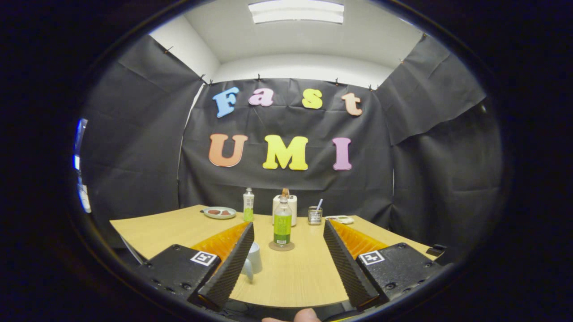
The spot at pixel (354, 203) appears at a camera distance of 92.6 cm.
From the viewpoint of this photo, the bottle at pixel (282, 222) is 42.3 cm away.
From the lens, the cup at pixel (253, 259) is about 24.3 cm away.
